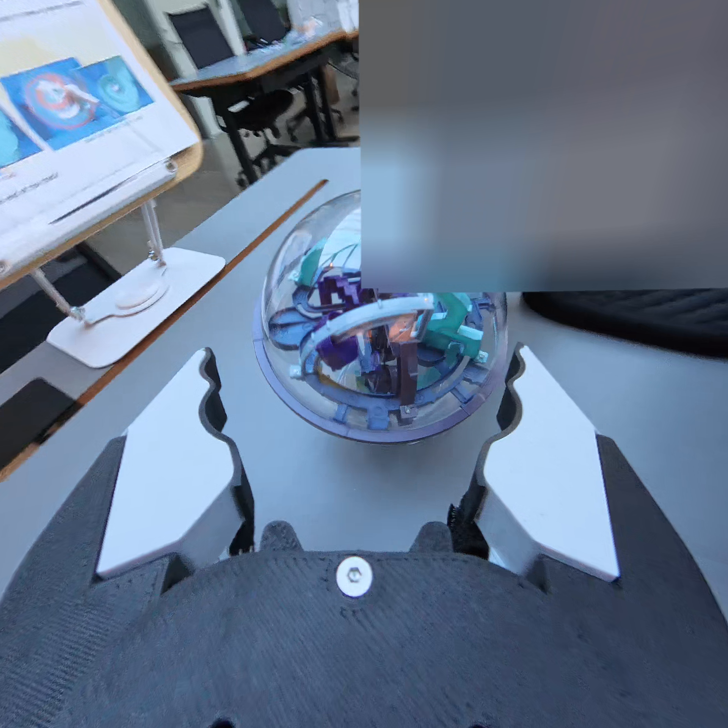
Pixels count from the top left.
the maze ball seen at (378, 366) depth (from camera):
16.3 cm.
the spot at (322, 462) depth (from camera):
25.3 cm.
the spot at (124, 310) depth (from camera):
42.3 cm.
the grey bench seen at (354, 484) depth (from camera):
23.7 cm.
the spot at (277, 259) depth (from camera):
18.5 cm.
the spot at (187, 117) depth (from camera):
37.0 cm.
